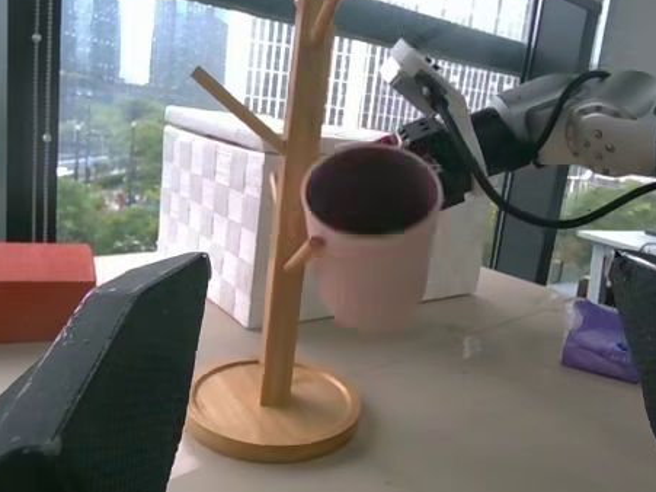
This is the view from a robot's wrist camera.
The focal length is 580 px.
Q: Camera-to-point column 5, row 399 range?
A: The camera is 6.3 centimeters from point column 5, row 399.
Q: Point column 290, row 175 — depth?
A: Estimated at 33.6 centimeters.
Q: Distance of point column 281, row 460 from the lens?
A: That's 34.6 centimeters.
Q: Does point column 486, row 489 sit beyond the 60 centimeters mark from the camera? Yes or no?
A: no
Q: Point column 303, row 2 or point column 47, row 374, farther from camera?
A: My answer is point column 303, row 2.
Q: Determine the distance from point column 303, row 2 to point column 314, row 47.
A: ~2.5 centimeters
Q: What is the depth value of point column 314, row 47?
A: Around 32.1 centimeters.
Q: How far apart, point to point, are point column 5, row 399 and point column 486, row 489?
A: I'd say 33.2 centimeters.
